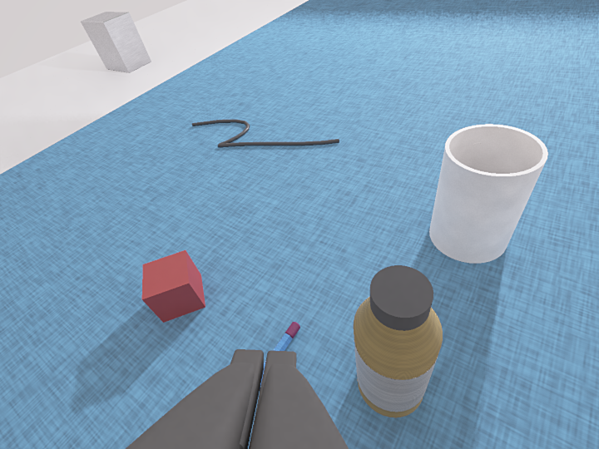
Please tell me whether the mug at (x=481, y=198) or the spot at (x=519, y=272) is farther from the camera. spot at (x=519, y=272)
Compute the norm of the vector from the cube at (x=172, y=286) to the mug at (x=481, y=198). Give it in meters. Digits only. 0.270
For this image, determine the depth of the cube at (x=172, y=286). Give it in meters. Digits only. 0.296
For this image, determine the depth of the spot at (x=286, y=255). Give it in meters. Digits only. 0.356
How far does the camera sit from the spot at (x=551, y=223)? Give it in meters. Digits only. 0.332
